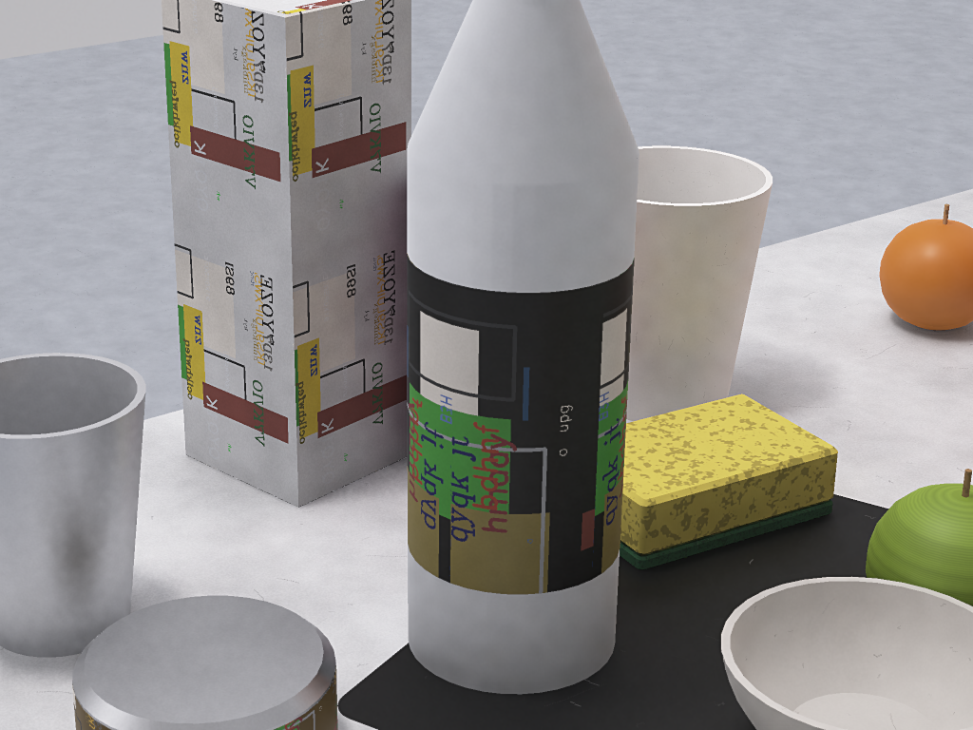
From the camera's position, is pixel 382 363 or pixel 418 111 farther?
pixel 418 111

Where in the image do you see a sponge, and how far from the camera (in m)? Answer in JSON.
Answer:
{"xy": [718, 479], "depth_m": 0.741}

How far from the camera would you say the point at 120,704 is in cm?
58.4

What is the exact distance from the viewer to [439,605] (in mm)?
652

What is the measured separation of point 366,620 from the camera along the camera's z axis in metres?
0.70

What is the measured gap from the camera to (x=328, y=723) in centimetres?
60.6

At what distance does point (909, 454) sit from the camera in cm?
83.5

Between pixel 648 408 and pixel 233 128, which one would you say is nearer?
pixel 233 128

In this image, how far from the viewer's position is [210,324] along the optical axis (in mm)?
783

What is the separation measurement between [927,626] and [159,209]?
349.6 cm

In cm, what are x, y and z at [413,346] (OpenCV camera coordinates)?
(-2.4, -0.6, 62.8)

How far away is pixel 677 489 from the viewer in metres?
0.73

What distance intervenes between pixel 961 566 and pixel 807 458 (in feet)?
0.40

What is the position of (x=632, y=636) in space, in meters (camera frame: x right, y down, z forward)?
(0.054, 0.100, 0.691)

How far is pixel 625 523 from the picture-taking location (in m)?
0.74

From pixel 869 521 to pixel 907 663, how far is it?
0.13m

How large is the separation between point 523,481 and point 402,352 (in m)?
0.19

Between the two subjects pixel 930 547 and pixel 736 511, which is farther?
pixel 736 511
